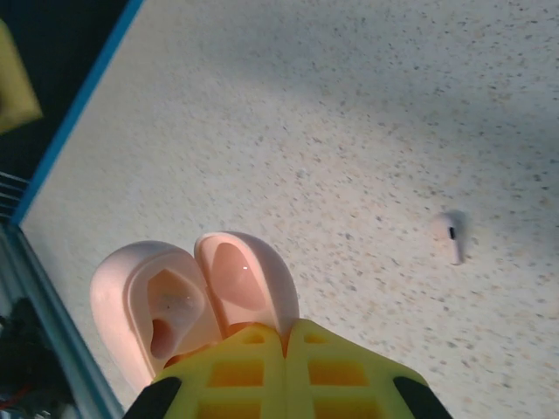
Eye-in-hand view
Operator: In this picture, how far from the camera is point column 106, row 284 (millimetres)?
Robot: 74 mm, roughly.
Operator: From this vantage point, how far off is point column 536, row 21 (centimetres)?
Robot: Around 23.0 cm.
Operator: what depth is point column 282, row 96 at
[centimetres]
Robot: Roughly 33.5 cm.
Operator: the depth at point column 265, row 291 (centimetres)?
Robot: The depth is 7.8 cm.
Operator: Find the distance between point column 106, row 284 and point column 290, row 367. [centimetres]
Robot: About 4.3 cm, straight-line.
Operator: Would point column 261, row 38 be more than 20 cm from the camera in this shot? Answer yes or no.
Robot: yes
